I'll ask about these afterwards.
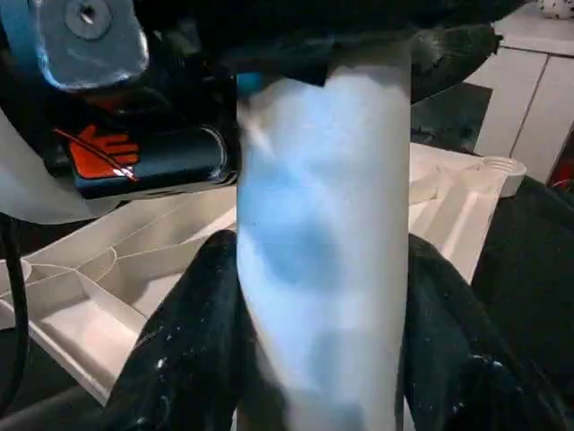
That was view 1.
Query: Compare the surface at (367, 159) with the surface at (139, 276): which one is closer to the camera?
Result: Comparing how far the surface at (367, 159) and the surface at (139, 276) are from the camera, the nearer is the surface at (367, 159).
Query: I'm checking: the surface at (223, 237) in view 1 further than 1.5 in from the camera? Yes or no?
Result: Yes.
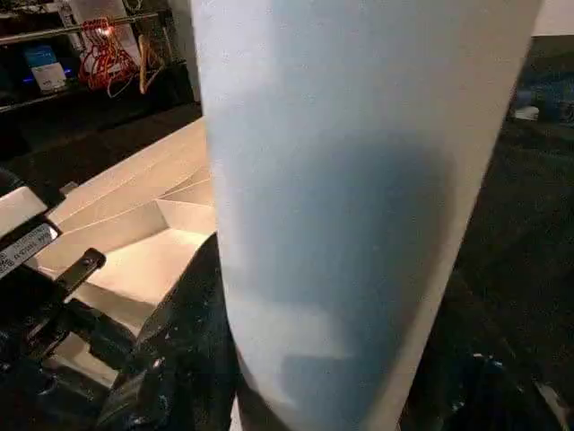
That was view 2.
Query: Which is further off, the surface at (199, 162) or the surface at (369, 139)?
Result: Ranking the surface at (199, 162) and the surface at (369, 139) by depth, the farther comes out as the surface at (199, 162).
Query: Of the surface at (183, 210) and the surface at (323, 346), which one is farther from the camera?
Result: Given the surface at (323, 346) and the surface at (183, 210), the farther one from the lens is the surface at (183, 210).
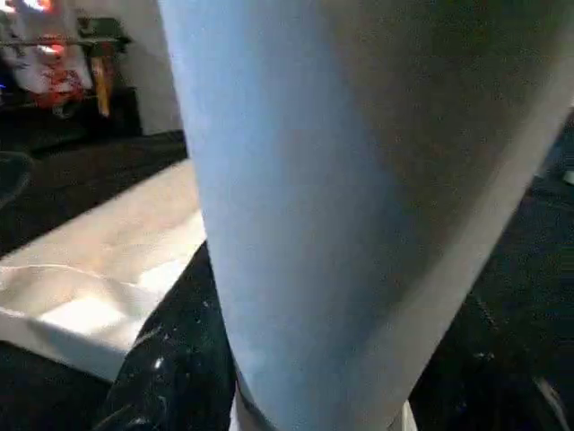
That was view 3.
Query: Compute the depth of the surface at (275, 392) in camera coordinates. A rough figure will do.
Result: Looking through the camera, the surface at (275, 392) is about 3 in away.
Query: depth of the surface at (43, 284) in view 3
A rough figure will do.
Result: The distance between the lens and the surface at (43, 284) in view 3 is 10 in.
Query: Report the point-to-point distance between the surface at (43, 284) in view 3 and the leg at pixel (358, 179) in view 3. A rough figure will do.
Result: Measured point to point, the surface at (43, 284) in view 3 and the leg at pixel (358, 179) in view 3 are 12 in apart.
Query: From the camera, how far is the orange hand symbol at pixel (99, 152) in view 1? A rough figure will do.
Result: The orange hand symbol at pixel (99, 152) in view 1 lies at roughly 3 in from the camera.
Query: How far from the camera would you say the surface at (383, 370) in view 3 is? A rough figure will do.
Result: The surface at (383, 370) in view 3 is at a depth of 3 in.
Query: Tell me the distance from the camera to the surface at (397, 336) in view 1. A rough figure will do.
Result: In camera coordinates, the surface at (397, 336) in view 1 has a depth of 3 in.
